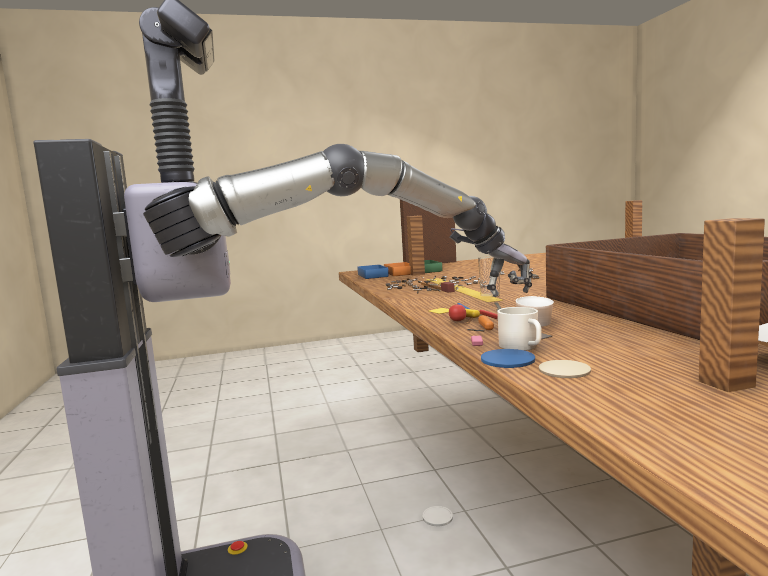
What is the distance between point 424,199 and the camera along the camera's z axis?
0.964 m

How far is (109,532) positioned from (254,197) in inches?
25.96

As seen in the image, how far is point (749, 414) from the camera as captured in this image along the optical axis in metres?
0.773

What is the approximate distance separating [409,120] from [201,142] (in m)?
1.626

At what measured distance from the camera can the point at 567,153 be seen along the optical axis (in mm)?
4580

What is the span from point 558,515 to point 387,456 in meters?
0.748

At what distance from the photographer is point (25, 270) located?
11.327 feet

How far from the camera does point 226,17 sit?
373.1 centimetres

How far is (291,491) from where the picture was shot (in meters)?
1.982

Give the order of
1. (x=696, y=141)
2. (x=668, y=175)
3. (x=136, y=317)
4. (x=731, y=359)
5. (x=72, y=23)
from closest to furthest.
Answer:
(x=731, y=359)
(x=136, y=317)
(x=72, y=23)
(x=696, y=141)
(x=668, y=175)

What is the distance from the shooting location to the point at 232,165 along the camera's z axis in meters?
3.880

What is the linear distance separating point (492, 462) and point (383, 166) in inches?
62.28

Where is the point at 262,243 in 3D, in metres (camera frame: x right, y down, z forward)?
(-0.949, -0.347, 4.015)

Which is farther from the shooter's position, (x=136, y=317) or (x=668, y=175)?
(x=668, y=175)

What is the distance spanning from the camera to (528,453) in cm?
215.9

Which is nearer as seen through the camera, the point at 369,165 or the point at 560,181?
the point at 369,165

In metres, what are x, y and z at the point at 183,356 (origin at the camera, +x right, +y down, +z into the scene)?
(-1.552, 0.530, 3.980)

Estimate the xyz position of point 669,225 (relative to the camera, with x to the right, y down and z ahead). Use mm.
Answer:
(2477, -542, 4461)

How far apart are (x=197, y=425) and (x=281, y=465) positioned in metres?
0.715

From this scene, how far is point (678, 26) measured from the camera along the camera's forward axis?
4.167m

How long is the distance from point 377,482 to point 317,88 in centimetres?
305.3

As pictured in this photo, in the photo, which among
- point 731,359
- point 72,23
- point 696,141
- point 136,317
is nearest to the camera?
point 731,359

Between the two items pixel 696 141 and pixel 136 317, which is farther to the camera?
pixel 696 141
